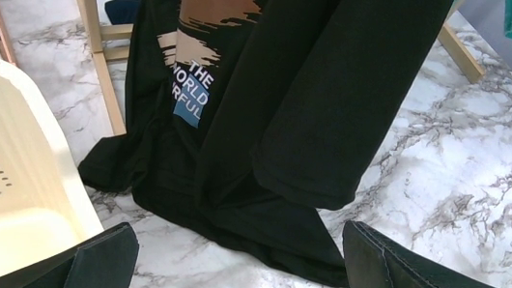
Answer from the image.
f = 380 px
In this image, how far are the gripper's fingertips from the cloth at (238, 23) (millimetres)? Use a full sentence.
From the fingertips, the distance to the cloth at (238, 23) comes to 242 millimetres.

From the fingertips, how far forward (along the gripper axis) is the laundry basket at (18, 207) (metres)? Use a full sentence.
Along the gripper's pointing direction, the laundry basket at (18, 207) lies ahead of the fingertips by 0.129 metres.

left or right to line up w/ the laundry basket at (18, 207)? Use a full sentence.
With respect to the fingers, the laundry basket at (18, 207) is located on the left.

